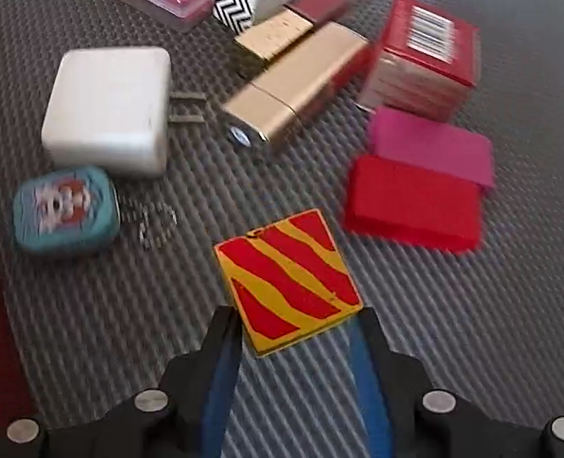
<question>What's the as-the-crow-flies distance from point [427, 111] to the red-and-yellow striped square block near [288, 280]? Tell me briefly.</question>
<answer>123 mm or so.</answer>
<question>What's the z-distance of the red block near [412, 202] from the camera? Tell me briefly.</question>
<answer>About 177 mm.</answer>
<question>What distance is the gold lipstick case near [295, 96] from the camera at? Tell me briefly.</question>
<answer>About 180 mm from the camera.</answer>
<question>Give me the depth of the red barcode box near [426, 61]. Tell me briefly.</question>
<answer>Around 171 mm.</answer>
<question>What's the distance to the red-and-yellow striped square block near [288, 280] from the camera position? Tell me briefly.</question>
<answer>117 mm from the camera.</answer>
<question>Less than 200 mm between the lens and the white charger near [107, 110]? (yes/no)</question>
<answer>Yes.</answer>
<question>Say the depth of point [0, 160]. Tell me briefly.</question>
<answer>Looks like 169 mm.</answer>
